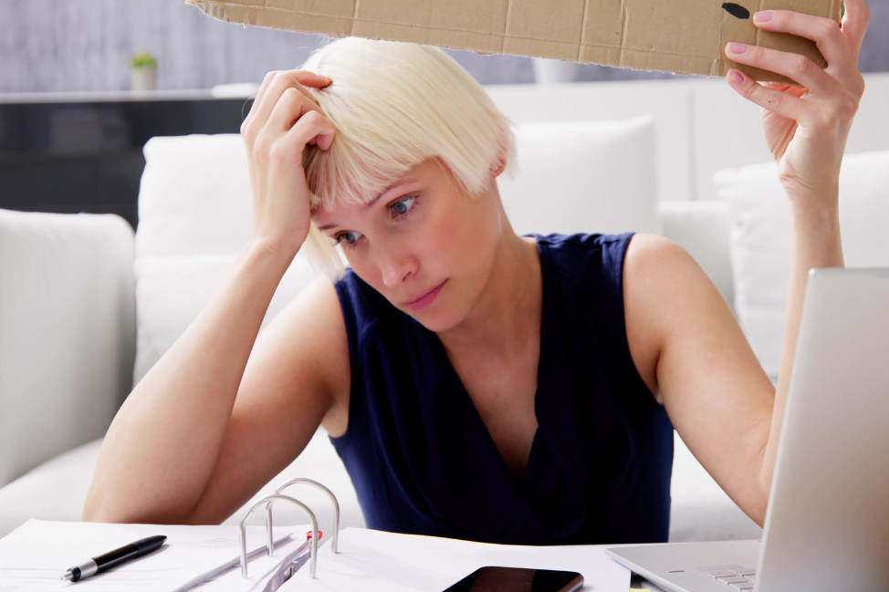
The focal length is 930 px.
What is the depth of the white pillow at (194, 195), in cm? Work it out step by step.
Endpoints: (194, 134), (194, 254)
Physical size ≈ 25.4 cm
Size in pixels = 254 - 134 = 120 px
Depth = focal length × physical size / size in pixels = 930 × 25.4 / 120 = 196.8 cm
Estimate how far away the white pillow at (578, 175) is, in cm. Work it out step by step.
Endpoints: (497, 182), (656, 182)
Physical size ≈ 32.9 cm
Size in pixels = 656 - 497 = 159 px
Depth = focal length × physical size / size in pixels = 930 × 32.9 / 159 = 192.4 cm
